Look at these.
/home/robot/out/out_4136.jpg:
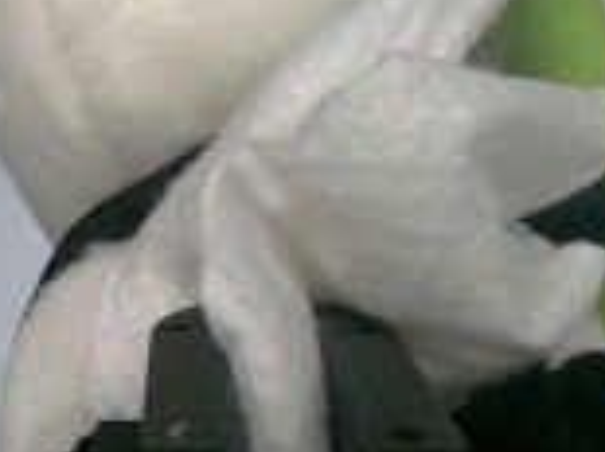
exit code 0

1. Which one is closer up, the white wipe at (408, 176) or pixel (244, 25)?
The white wipe at (408, 176).
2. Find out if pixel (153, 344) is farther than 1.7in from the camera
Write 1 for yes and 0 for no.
1
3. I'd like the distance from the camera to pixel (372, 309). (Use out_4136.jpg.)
3.9in.
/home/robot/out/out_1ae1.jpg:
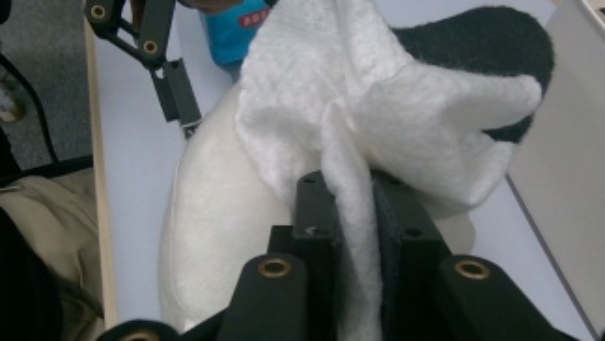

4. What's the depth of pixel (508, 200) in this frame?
12.8in.
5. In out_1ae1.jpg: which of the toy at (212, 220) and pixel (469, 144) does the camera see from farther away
The toy at (212, 220).
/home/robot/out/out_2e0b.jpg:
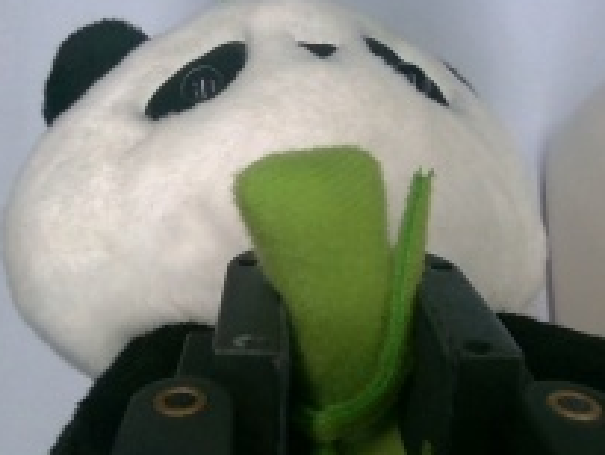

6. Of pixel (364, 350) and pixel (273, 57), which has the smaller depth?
Pixel (364, 350).
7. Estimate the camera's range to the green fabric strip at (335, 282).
3.4in.
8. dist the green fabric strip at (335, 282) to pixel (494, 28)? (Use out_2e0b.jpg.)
9.5in.
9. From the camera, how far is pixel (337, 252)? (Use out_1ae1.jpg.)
3.1in.
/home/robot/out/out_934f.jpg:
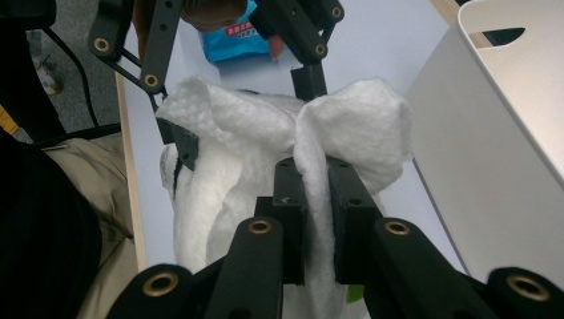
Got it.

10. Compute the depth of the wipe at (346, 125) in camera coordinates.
4.0in.
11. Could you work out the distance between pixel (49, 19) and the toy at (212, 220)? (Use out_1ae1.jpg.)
66.6in.
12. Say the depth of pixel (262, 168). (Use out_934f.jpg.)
4.5in.
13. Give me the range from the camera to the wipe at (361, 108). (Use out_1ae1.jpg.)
3.7in.
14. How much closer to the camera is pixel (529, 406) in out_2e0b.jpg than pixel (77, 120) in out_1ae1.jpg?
45.4in.
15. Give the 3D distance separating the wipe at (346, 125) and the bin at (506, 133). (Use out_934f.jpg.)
7.3in.
